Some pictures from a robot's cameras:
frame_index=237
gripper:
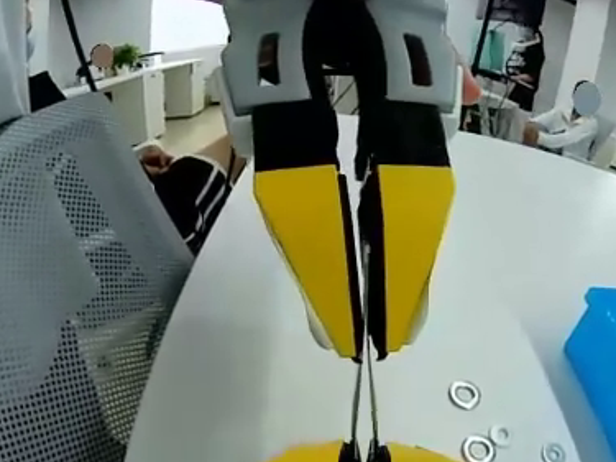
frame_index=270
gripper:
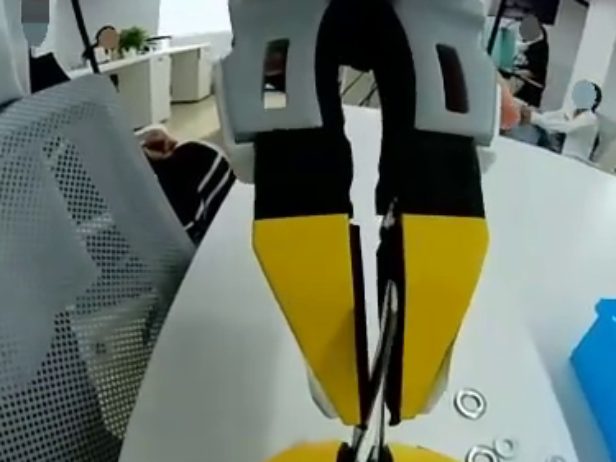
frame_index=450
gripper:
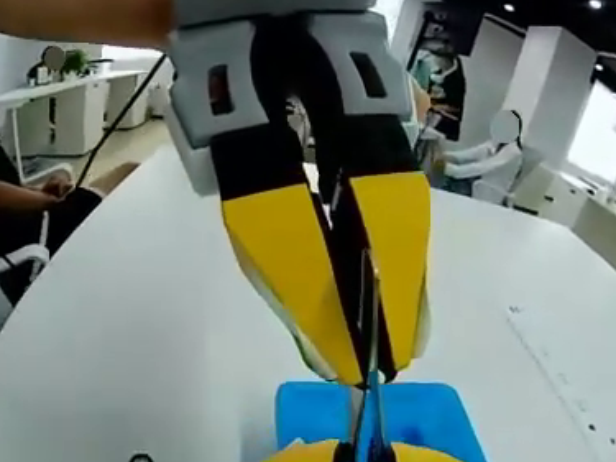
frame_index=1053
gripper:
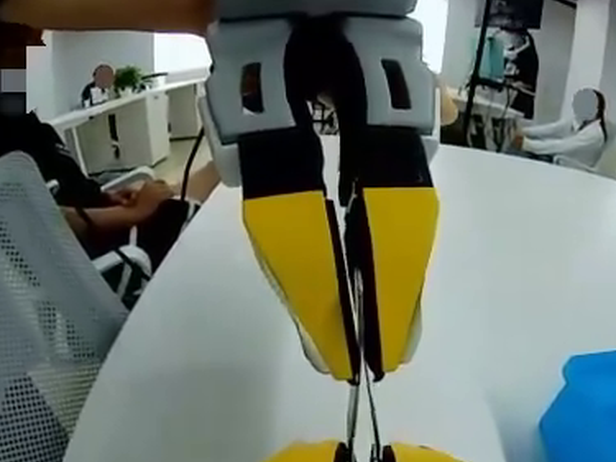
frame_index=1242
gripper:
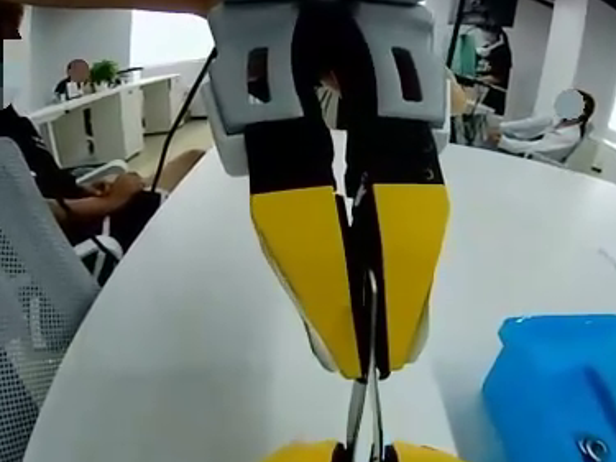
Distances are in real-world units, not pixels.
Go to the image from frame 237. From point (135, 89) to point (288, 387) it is 3.485 m.
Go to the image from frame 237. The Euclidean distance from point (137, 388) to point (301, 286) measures 0.202 m.
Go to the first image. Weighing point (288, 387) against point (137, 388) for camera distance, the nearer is point (288, 387).
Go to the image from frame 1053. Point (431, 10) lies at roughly 3.406 m from the camera.
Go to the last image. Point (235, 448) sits 0.147 m from the camera.
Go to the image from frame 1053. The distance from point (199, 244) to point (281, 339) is 0.156 m.
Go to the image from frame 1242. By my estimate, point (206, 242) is 0.318 m from the camera.
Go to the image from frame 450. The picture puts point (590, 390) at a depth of 0.272 m.
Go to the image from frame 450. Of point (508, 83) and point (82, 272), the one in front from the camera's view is point (82, 272).
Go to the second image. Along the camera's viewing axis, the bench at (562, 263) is 0.286 m out.
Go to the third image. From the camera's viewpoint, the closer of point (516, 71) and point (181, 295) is point (181, 295).
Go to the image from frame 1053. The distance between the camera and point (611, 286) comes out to 0.259 m.
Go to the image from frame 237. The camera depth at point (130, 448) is 0.136 m.
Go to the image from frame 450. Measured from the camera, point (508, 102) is 3.757 m away.
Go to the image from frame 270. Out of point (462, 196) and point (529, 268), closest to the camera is point (462, 196).
